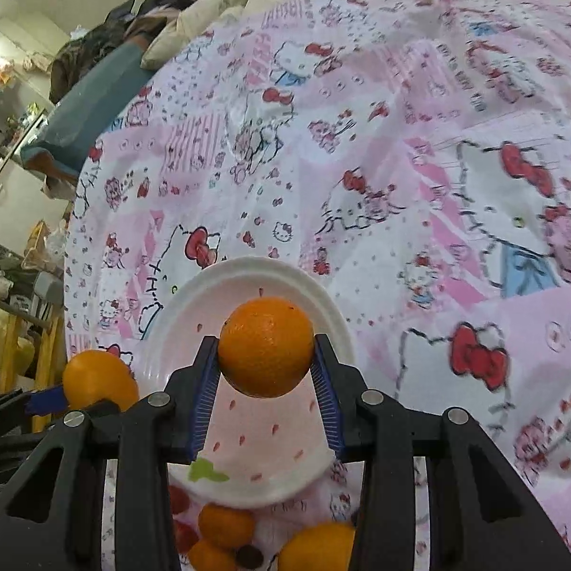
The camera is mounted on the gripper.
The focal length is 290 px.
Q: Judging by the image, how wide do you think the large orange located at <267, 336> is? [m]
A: Approximately 0.036 m.
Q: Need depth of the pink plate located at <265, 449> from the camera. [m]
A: 0.193 m from the camera.
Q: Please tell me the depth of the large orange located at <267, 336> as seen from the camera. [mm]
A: I'd say 102 mm.
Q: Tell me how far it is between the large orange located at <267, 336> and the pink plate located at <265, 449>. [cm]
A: My estimate is 14.4 cm.
